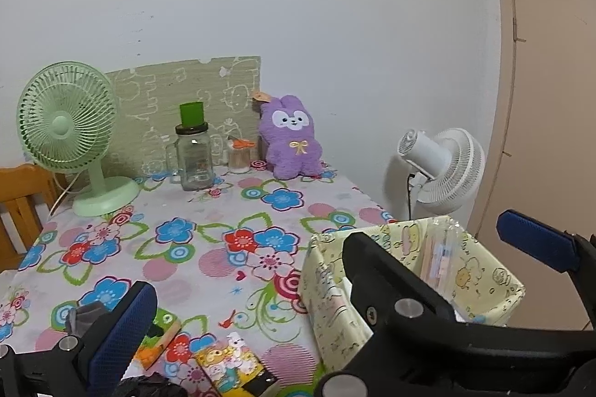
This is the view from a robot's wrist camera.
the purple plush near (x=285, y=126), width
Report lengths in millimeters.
117

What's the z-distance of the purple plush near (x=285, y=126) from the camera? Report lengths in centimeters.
64.1

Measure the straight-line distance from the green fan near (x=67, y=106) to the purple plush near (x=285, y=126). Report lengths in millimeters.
471

